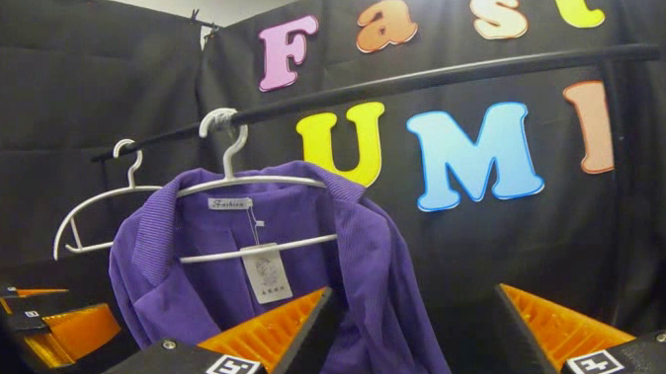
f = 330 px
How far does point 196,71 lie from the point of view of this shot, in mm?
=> Around 1387 millimeters
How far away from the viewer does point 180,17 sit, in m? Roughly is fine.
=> Around 1.31 meters
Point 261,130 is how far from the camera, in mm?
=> Around 1239 millimeters
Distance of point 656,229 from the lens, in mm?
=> Around 620 millimeters
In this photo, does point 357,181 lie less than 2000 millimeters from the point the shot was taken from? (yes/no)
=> Yes
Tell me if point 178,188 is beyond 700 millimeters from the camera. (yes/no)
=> No
